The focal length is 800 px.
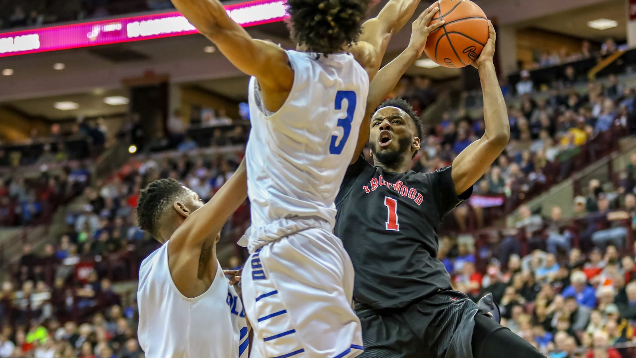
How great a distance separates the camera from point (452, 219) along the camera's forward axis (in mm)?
13471

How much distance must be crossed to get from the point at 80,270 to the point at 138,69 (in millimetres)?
9670

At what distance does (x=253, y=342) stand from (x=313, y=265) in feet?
1.44

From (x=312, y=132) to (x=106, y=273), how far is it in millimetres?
14331

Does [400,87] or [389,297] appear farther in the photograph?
[400,87]

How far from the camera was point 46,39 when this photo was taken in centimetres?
2152

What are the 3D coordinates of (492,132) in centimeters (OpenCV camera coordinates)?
(88, -23, 403)

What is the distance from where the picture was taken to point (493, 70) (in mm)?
4110

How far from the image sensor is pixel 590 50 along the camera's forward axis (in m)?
24.1

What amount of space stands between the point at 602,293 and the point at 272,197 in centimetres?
702

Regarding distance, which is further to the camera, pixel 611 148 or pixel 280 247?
pixel 611 148

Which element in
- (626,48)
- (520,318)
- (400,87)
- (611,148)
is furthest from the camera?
(400,87)

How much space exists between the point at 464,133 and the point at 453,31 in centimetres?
1212

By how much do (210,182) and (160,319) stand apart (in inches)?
591

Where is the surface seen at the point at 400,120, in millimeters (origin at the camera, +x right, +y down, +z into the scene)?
(450, -320, 4375)

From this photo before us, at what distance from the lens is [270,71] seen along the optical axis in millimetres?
2832

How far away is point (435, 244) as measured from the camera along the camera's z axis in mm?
4169

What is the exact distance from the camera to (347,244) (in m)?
4.06

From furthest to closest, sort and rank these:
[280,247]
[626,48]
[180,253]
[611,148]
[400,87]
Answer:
[400,87] → [626,48] → [611,148] → [180,253] → [280,247]

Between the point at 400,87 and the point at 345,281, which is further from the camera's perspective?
the point at 400,87

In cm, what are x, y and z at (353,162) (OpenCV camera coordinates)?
(19, -9, 423)

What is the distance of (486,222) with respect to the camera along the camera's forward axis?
13.4m

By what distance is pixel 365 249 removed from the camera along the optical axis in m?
3.99
